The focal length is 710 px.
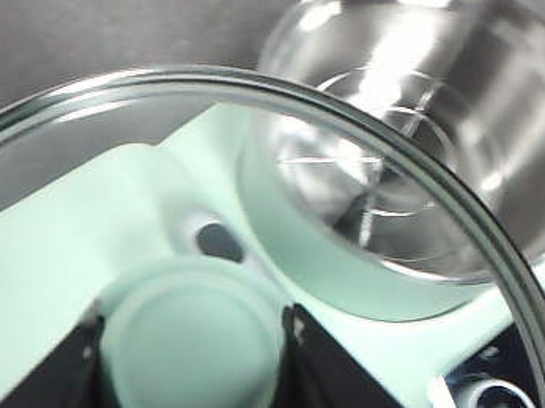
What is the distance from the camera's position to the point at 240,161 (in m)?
0.396

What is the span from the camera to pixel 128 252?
339 millimetres

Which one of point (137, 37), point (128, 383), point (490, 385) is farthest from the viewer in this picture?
point (137, 37)

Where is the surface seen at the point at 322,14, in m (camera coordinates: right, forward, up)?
(0.024, 0.344, 0.091)

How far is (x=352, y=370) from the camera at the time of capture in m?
0.099

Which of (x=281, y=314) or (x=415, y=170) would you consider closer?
(x=281, y=314)

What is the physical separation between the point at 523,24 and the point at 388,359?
0.582 ft

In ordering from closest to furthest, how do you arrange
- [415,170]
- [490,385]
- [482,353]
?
1. [415,170]
2. [490,385]
3. [482,353]

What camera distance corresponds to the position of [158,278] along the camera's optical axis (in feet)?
0.368

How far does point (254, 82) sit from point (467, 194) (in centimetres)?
5.6

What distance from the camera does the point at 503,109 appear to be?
15.05 inches

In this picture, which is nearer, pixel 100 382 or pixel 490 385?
pixel 100 382

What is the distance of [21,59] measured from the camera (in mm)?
465

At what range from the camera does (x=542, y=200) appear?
1.157 ft

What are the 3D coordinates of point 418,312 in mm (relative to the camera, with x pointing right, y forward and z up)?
(71, 366, -53)

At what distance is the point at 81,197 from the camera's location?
0.346m

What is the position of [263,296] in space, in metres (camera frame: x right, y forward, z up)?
(-0.001, 0.115, -0.015)

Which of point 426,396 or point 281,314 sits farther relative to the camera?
point 426,396

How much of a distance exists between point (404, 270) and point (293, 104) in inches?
5.60

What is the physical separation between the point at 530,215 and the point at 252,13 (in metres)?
0.246

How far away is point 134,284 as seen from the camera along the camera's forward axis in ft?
0.372

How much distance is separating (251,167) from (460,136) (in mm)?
122

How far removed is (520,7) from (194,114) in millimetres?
180
